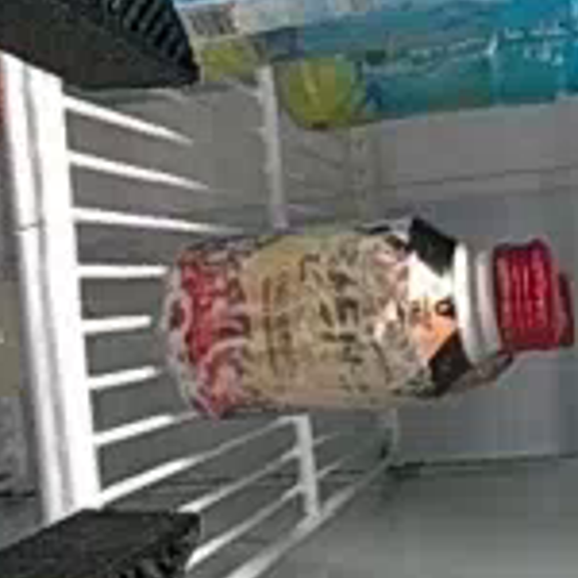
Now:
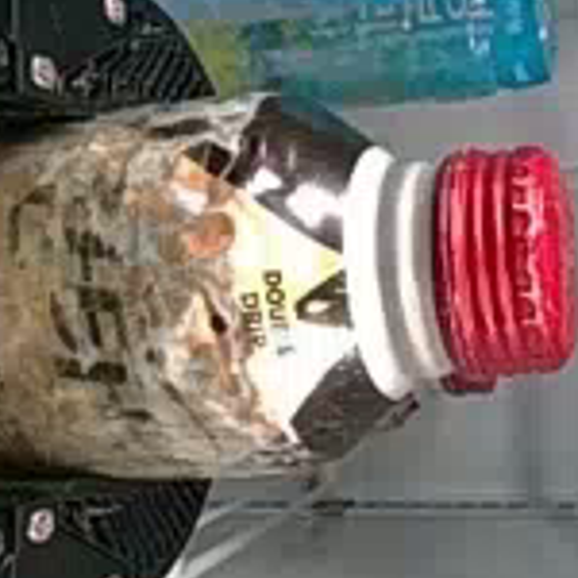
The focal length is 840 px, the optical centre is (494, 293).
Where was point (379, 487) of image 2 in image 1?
[442, 454]
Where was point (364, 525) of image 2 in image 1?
[436, 481]
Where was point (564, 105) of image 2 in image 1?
out of view
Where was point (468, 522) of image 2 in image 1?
[529, 470]
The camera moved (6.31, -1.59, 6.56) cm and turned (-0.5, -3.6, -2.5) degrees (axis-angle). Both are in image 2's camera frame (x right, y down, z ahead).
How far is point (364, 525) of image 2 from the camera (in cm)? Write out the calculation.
Same point in image 1: (436, 481)
Lens distortion: small
Corrected for the turn = (436, 481) rotated by (0.5, 3.6, 2.5) degrees = (481, 471)
Shift in x = 481 - 364 = 117 px
Pixels from centre = 481 - 494 = -13 px
Depth = (focal length * move right - pixels from centre * move ahead) / shift = (840 * 6.31 - (-13) * 6.56) / 117 = (5300.4 - (-85.28)) / 117 = 5385.68 / 117 = 46.0 cm
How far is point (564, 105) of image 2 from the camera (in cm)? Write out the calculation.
Same point in image 1: out of view, so can't triangulate
Depth by eye: about 47.9 cm
